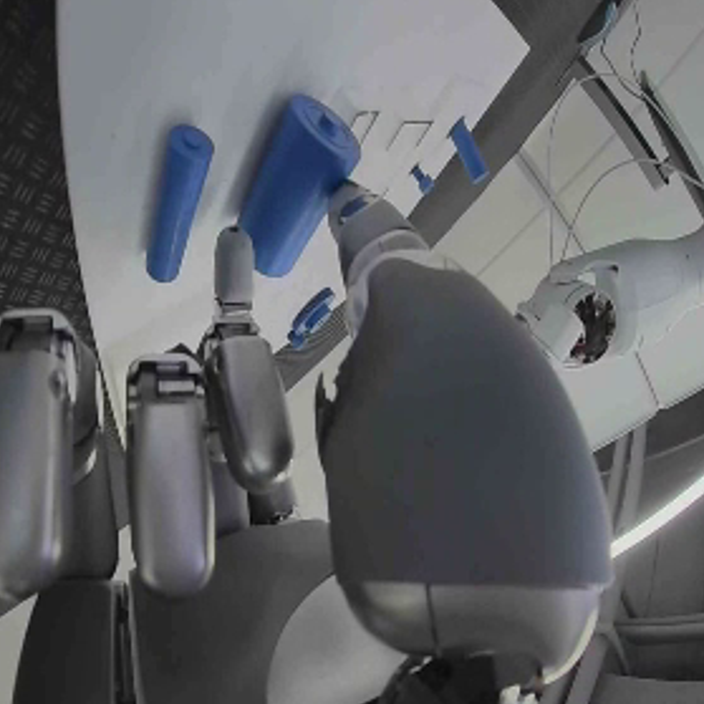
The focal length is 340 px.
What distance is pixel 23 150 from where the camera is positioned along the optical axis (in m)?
0.052

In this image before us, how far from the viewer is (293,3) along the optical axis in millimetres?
80

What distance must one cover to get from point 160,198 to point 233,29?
0.154ft

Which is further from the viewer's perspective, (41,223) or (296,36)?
(296,36)

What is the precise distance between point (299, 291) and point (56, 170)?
24.8cm

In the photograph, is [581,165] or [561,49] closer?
[561,49]

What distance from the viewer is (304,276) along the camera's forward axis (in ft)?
0.947

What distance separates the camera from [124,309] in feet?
0.413

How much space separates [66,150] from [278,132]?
0.076 meters

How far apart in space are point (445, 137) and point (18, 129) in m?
0.304

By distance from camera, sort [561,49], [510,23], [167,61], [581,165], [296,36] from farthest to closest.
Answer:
[581,165]
[561,49]
[510,23]
[296,36]
[167,61]

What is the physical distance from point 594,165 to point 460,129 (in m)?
1.383

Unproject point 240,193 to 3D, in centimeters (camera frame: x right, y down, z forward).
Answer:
(-4.7, -5.5, 13.4)

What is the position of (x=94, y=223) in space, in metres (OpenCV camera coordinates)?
(-0.080, -0.032, 0.083)

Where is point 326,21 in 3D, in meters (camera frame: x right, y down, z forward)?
(-0.006, -0.091, 0.094)

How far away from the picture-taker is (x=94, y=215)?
81 mm

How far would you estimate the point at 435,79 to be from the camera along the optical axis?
0.600 ft

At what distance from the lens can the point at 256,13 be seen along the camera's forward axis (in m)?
0.074

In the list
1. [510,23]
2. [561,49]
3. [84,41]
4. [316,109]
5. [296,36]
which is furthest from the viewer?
[561,49]

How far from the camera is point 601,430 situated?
135.0cm

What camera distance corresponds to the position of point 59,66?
0.147 ft

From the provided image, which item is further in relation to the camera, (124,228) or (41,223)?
(124,228)

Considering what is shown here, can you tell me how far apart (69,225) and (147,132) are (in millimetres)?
37
